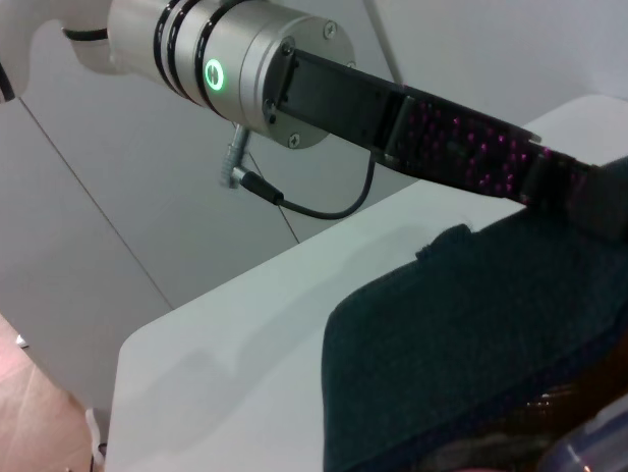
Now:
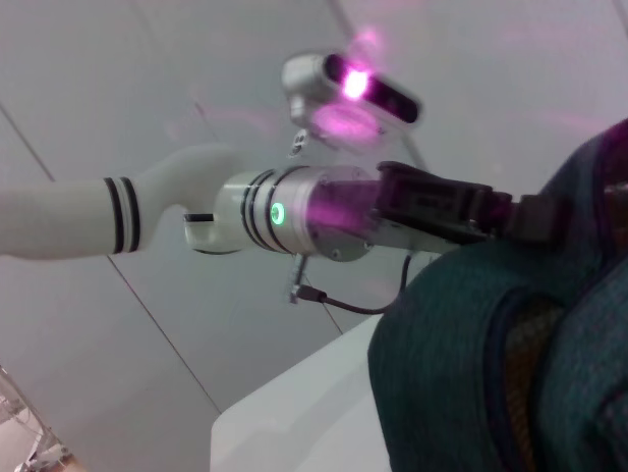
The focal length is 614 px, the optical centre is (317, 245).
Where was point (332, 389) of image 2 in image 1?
[251, 335]
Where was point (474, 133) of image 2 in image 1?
[441, 30]
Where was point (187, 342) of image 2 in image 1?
[114, 206]
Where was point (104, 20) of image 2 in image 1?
out of view
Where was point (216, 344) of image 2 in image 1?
[145, 211]
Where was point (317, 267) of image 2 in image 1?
[257, 141]
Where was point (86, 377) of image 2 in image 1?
[3, 234]
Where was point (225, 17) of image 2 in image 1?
out of view
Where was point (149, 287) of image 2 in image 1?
[70, 147]
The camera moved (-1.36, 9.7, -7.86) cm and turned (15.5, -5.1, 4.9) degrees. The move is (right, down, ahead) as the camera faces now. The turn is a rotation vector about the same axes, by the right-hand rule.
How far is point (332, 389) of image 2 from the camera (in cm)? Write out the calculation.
Same point in image 1: (251, 335)
Lens distortion: small
With the camera's turn undone = (251, 335) rotated by (-15.5, 5.1, -4.9) degrees = (319, 519)
Shift in y = 519 − 389 = 130 px
Pixels from centre = 519 − 245 = 274 px
Depth = (focal length × move down − pixels from centre × move ahead) ÷ shift = (614 × 9.7 − 274 × (-7.86)) ÷ 130 = (5955.8 − (-2153.64)) ÷ 130 = 8109.44 ÷ 130 = 62.4 cm
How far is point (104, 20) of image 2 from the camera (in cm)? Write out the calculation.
Same point in image 1: out of view, so can't triangulate
Estimated depth ≈ 128.0 cm
